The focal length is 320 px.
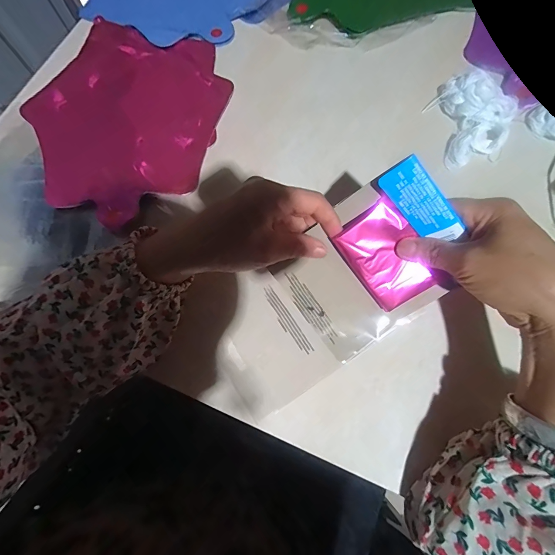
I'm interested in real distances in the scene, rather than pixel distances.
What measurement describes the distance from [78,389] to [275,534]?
30.6 cm

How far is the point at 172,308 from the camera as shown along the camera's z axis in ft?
0.89

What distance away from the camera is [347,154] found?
36.7 centimetres

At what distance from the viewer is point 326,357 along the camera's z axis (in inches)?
11.28

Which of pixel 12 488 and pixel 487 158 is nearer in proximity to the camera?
pixel 12 488

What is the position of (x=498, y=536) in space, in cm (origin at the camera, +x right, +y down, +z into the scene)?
(13.0, 15.2, 18.7)

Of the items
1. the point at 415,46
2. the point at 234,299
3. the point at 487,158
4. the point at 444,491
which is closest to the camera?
the point at 444,491

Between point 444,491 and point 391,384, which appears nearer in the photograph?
point 444,491

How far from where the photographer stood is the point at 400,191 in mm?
230

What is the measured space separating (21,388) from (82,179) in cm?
22.0

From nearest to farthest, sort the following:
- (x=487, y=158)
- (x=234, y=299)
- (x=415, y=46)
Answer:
(x=234, y=299)
(x=487, y=158)
(x=415, y=46)

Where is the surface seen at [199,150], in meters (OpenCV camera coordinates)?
(-0.089, -0.145, 0.362)

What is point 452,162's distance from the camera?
343mm

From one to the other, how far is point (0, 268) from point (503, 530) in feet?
1.54

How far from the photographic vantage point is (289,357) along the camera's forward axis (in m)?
0.29

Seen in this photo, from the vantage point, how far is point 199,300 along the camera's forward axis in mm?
312

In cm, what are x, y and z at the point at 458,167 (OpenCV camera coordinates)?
(19.6, -11.9, 34.3)

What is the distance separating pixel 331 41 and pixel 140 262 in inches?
14.92

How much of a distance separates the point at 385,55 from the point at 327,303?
0.33 meters

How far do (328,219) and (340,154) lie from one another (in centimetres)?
15.3

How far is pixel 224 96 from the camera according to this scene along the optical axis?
0.39m

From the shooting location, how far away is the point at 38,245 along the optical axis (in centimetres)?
33.6

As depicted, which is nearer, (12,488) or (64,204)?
(12,488)
